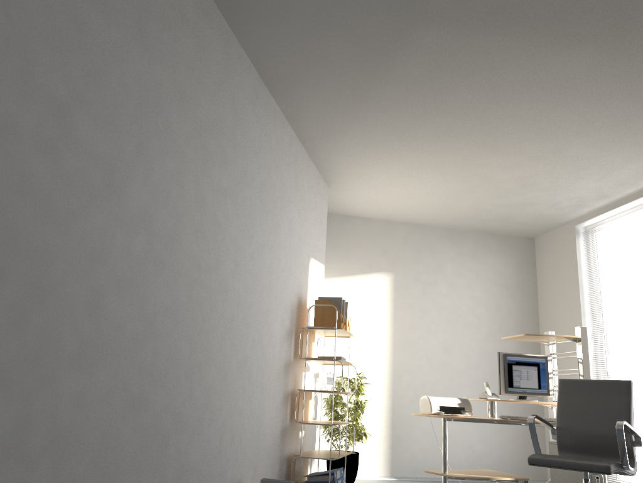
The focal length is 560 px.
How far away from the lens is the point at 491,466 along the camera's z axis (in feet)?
21.1

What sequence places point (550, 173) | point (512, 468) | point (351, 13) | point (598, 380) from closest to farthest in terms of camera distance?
point (351, 13), point (598, 380), point (550, 173), point (512, 468)

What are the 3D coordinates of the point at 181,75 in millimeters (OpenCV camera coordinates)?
(-712, -839, 2824)

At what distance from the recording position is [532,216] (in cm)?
650

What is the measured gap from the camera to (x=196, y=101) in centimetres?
299

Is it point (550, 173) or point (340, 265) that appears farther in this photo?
point (340, 265)

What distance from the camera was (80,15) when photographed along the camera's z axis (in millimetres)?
2077

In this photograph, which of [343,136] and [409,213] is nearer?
[343,136]

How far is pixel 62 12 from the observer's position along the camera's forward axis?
1.98 m

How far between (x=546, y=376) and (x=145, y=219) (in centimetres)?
407

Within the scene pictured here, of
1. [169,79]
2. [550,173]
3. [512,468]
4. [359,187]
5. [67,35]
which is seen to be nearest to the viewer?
[67,35]

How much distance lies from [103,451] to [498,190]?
471cm

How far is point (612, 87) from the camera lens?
3.86 metres

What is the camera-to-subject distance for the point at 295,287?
4713 mm

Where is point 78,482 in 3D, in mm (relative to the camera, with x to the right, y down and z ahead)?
(-883, 874, 2022)

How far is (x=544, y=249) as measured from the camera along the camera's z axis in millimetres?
7106

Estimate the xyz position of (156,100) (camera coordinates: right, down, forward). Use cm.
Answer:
(-77, -65, 259)

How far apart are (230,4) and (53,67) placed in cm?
157

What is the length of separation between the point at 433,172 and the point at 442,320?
214 centimetres

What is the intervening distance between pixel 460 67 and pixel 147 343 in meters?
2.66

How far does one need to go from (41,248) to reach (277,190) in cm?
255

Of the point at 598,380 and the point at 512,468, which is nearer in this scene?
the point at 598,380

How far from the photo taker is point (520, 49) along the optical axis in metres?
3.51
